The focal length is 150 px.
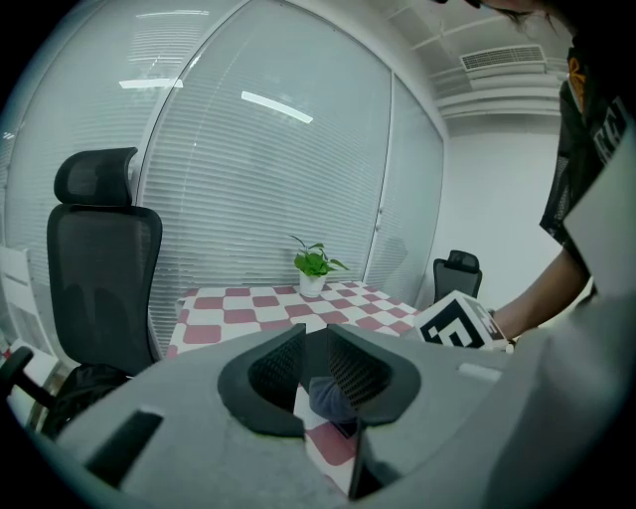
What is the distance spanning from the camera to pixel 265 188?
0.523 meters

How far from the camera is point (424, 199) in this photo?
3.808ft

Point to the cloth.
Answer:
(330, 398)

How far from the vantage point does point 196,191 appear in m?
0.404

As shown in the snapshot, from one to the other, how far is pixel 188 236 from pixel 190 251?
5.3 cm

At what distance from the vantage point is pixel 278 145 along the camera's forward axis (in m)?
0.504

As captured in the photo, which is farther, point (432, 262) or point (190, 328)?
point (432, 262)

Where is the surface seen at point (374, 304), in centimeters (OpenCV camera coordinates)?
(22.9, 21.5, 57.5)

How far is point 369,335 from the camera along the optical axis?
0.085m

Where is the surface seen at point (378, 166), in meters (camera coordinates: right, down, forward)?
(0.354, -0.508, 0.783)

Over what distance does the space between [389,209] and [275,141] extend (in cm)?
75.9

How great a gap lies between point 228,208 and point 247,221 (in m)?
0.085

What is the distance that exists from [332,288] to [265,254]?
13.10 inches

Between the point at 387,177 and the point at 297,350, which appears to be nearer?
the point at 297,350

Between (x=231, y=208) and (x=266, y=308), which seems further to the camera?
(x=231, y=208)

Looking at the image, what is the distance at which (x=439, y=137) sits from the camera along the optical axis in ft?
4.028

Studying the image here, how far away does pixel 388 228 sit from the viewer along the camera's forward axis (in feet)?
3.063

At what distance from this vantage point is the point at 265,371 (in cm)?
6.3
